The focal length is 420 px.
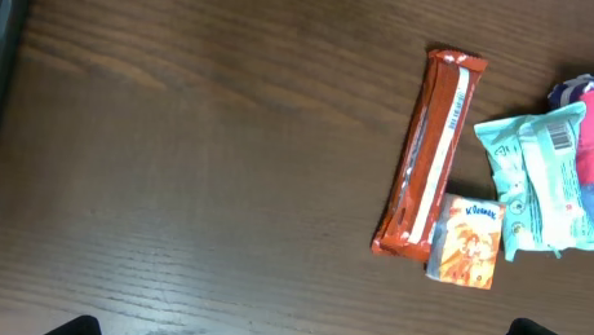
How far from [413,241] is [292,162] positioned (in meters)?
0.120

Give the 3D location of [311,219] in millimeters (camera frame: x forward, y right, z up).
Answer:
(347, 12, -43)

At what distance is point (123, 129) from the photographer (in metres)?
0.320

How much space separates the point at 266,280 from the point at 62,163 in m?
0.179

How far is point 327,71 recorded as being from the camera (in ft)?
1.148

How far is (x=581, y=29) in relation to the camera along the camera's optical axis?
39.5 centimetres

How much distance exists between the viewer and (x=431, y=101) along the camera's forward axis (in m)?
0.349

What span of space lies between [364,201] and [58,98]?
0.821 feet

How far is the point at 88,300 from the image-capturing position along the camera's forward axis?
0.314 meters

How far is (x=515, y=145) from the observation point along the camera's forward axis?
0.351 metres

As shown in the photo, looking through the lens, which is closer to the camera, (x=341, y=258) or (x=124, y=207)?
(x=124, y=207)

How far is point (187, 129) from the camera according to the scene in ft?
1.080

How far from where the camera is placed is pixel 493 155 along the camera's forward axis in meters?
0.363

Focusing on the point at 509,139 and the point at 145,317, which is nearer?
the point at 145,317

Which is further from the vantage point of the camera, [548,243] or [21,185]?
[548,243]

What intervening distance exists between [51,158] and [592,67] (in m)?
0.477

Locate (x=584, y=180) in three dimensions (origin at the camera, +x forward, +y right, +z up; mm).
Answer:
(348, 242, -11)
